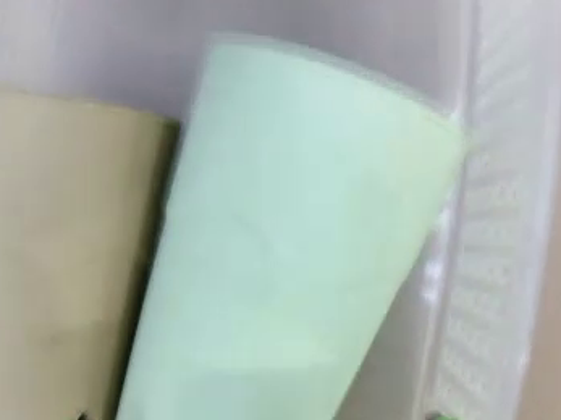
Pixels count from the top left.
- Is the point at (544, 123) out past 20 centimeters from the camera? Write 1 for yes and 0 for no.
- 0
